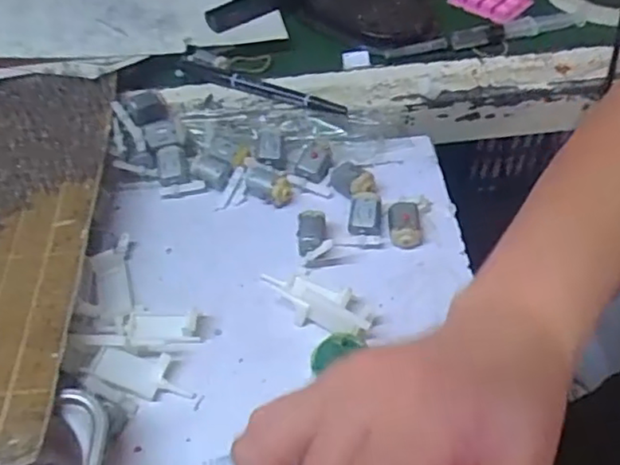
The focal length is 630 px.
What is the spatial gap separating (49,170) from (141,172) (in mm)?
62

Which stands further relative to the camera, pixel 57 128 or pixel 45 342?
pixel 57 128

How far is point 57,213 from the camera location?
36.8 centimetres

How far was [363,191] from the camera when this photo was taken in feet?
1.32

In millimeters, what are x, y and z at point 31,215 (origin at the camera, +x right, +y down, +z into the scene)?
(-163, -10, 368)

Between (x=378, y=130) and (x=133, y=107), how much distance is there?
0.563ft

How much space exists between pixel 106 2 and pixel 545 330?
0.45 metres

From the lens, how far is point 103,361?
1.086 ft

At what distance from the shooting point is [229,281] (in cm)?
38.3

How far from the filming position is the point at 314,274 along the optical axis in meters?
0.38

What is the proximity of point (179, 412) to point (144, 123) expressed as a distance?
20.4 cm

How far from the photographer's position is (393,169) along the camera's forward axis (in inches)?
17.16

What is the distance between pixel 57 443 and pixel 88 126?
0.20 metres

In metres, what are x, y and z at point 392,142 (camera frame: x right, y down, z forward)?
(0.059, -0.064, 0.448)

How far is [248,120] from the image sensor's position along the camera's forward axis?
1.490ft

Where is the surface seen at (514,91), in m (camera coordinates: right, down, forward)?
(0.152, -0.104, 0.468)

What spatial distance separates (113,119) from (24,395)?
20.6 centimetres

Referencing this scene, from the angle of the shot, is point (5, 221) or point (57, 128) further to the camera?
point (57, 128)

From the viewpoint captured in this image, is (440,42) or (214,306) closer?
(214,306)

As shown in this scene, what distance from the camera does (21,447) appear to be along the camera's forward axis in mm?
268

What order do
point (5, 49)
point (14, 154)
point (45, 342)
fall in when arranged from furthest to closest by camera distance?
1. point (5, 49)
2. point (14, 154)
3. point (45, 342)

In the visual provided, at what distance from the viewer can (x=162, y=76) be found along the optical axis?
485mm

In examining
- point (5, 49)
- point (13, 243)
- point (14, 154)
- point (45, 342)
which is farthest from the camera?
point (5, 49)
